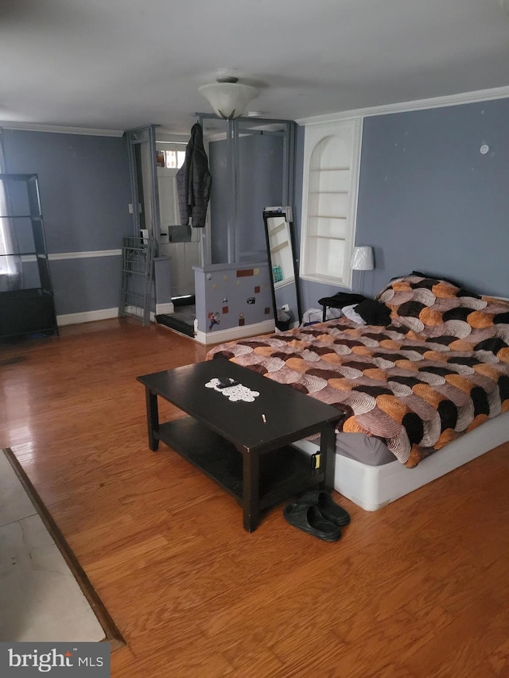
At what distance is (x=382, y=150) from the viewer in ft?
13.8

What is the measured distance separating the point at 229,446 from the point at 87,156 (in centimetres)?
429

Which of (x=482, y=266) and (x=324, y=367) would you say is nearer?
(x=324, y=367)

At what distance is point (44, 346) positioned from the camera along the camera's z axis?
4.94 m

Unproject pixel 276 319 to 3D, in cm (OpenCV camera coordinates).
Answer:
(24, -21, 520)

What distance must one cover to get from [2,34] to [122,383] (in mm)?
2520

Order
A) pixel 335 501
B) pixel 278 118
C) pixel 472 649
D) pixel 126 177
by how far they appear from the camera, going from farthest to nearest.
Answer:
pixel 126 177 → pixel 278 118 → pixel 335 501 → pixel 472 649

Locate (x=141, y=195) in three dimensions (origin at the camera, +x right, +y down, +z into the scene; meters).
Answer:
(-1.36, -1.73, 5.80)

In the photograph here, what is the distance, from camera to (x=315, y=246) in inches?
203

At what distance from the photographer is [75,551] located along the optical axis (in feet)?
6.98

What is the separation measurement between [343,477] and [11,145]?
4816 millimetres

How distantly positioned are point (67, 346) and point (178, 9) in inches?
146

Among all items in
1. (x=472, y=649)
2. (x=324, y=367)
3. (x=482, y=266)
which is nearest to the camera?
(x=472, y=649)

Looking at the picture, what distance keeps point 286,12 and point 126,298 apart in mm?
4611

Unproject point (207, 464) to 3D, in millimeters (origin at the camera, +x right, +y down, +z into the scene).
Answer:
(-244, 648, 2484)

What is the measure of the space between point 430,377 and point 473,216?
1.60m

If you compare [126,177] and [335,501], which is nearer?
[335,501]

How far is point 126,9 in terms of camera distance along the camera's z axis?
1900 mm

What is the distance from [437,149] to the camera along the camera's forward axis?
12.5ft

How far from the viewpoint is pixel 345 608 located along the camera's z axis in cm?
183

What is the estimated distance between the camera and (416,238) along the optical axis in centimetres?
407

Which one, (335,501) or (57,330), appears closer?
(335,501)

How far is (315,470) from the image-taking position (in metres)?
2.43
